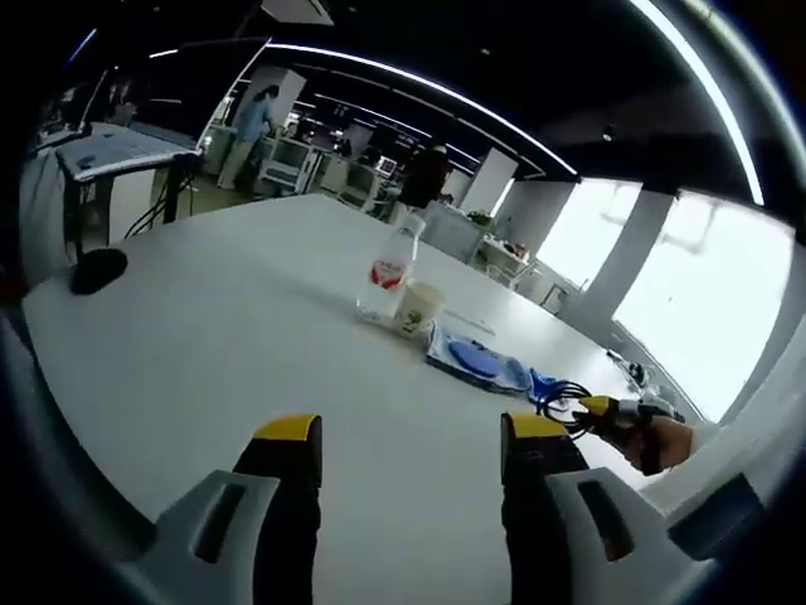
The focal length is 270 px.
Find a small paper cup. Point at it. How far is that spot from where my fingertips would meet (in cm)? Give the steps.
Where the fingertips would meet: pixel (407, 402), depth ~ 12.4 cm
Small paper cup: pixel (423, 301), depth ~ 39.3 cm
Ahead = object depth - fingertip depth = 39.3 - 12.4 = 26.9 cm
Right of the fingertips ~ 2.0 cm
Down from the fingertips ~ -4.7 cm
Straight-line distance = sqrt(ahead**2 + right**2 + down**2) = sqrt(26.9**2 + 2.0**2 + (-4.7)**2) = 27.4 cm
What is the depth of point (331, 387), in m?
0.270
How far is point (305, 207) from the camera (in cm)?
80.8
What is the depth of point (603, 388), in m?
0.700
